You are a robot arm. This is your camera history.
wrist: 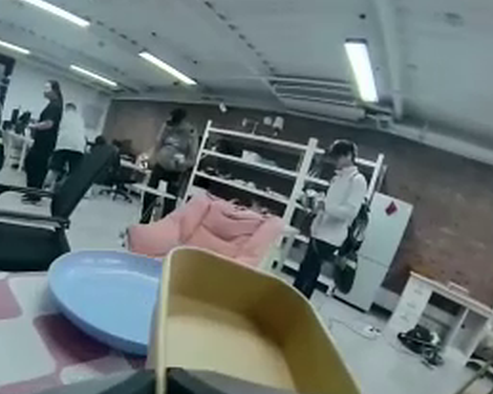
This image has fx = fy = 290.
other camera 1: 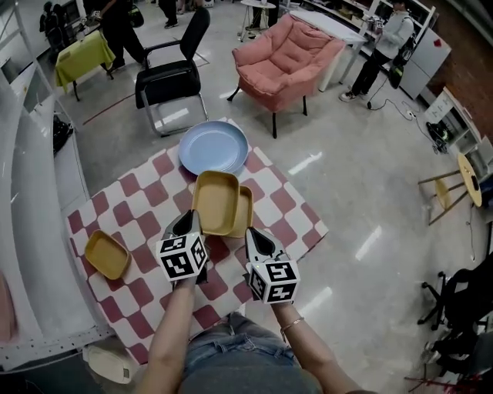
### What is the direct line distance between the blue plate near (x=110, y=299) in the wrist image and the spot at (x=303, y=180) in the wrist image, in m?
4.35 m

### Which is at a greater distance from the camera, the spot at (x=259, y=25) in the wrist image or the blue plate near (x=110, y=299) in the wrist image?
the spot at (x=259, y=25) in the wrist image

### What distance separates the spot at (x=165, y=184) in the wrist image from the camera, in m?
2.94 m

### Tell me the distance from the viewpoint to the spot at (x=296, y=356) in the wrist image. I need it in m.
0.17 m

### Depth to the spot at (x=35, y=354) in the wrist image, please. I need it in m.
0.19 m

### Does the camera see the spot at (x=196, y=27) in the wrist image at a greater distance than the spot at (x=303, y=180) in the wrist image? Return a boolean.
false

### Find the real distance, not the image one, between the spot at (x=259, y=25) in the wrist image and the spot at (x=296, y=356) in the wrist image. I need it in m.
3.85 m

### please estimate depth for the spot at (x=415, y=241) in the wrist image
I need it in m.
4.12 m

